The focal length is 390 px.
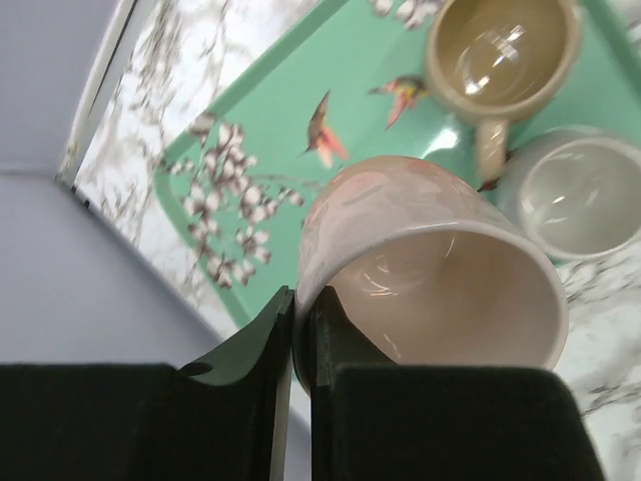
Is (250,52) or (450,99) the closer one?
(450,99)

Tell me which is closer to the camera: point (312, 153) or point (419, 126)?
point (419, 126)

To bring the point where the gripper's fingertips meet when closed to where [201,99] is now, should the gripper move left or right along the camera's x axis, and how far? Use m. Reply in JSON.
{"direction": "left", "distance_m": 0.129}

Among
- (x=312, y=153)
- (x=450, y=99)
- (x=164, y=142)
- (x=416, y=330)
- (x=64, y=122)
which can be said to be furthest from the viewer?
(x=64, y=122)

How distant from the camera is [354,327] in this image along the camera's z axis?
0.098 metres

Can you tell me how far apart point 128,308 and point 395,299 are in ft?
1.330

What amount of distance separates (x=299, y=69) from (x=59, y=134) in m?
0.357

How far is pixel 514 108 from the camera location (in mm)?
250

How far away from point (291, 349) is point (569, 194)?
307 millimetres

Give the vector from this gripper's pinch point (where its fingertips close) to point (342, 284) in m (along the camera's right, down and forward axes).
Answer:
(0.016, 0.001, 0.049)

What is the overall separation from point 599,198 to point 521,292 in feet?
0.678

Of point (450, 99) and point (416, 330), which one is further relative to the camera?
point (450, 99)

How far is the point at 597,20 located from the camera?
0.953 feet

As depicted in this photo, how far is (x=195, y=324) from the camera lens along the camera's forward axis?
0.532 m

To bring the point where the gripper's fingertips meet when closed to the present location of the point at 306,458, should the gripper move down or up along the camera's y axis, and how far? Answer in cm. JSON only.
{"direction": "down", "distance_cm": 1.8}

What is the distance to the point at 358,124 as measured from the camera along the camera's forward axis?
375mm

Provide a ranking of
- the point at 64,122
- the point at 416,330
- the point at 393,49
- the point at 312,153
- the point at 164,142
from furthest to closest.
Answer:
the point at 64,122
the point at 164,142
the point at 312,153
the point at 393,49
the point at 416,330

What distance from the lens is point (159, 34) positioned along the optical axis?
1.424ft

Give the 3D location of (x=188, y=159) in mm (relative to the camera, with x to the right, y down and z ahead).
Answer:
(-157, -99, 453)

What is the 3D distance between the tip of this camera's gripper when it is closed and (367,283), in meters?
0.059

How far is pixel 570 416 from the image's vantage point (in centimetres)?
3.2

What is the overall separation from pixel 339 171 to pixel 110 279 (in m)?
0.330

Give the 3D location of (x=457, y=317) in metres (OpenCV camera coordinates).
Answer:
(0.059, 0.032, 0.175)

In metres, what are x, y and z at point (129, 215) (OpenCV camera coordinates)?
(-0.255, -0.039, 0.512)

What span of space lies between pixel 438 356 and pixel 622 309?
26.7 cm

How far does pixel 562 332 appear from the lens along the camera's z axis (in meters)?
0.125

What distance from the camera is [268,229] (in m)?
0.437
